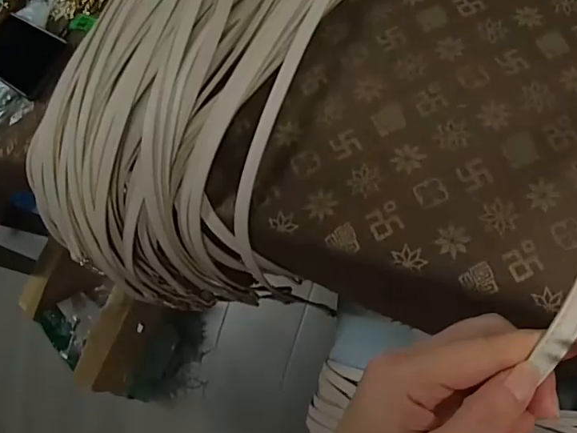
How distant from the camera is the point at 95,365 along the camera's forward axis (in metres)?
1.15

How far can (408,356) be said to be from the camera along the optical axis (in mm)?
171

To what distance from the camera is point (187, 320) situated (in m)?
1.19

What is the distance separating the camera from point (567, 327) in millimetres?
157

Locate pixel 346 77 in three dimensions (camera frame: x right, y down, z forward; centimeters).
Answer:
(3.8, -10.6, 36.7)

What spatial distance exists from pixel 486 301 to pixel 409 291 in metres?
0.05

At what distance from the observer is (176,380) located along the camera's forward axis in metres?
1.22

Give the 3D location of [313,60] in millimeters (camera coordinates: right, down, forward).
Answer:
(13, -125, 383)

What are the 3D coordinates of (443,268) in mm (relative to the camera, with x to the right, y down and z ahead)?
(98, 33, 299)

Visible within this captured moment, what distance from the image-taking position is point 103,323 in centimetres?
109.0

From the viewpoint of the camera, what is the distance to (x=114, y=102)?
0.38 meters

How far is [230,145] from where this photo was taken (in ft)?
1.29

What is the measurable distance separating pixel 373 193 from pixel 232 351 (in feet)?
2.97

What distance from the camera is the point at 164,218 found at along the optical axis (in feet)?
1.28
